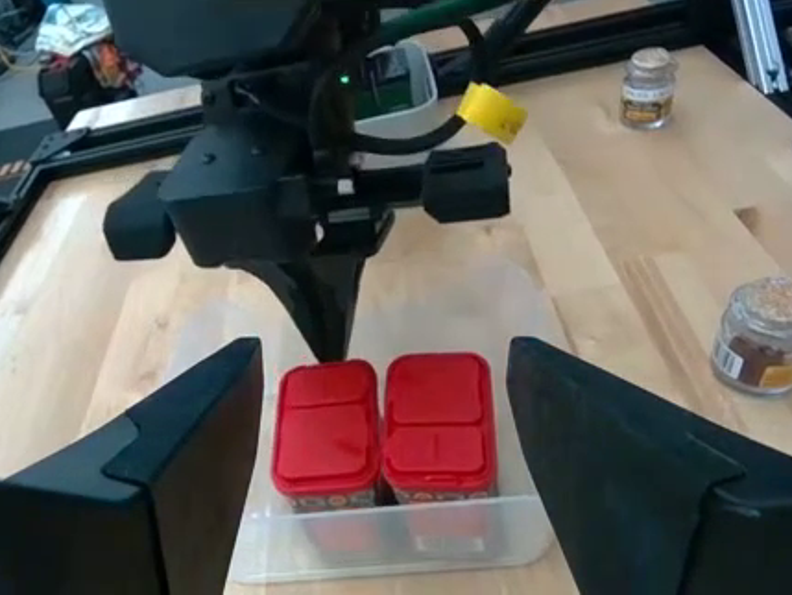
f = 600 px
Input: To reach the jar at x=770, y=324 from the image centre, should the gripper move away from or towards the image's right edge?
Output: towards
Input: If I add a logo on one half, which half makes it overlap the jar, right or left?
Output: right
